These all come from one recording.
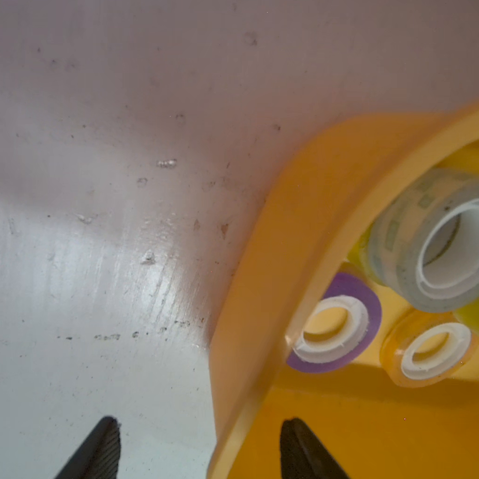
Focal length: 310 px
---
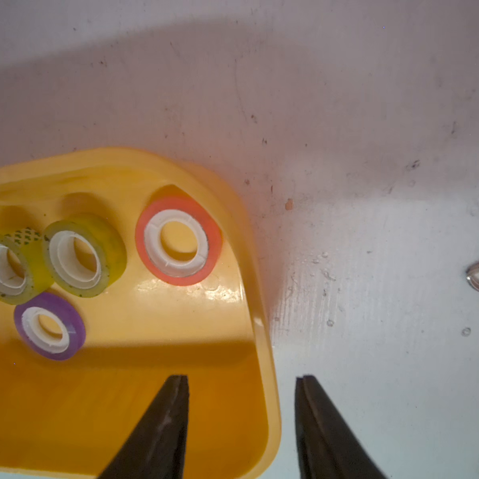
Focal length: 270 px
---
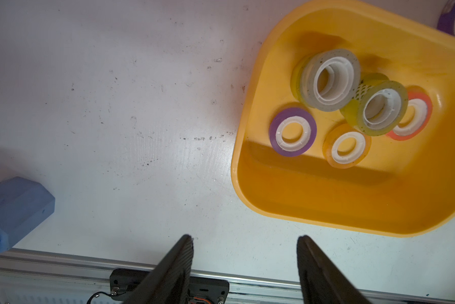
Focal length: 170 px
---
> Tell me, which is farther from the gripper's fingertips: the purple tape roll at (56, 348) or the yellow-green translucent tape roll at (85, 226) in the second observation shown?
the purple tape roll
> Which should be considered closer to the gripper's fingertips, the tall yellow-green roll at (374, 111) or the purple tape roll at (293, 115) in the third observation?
the purple tape roll
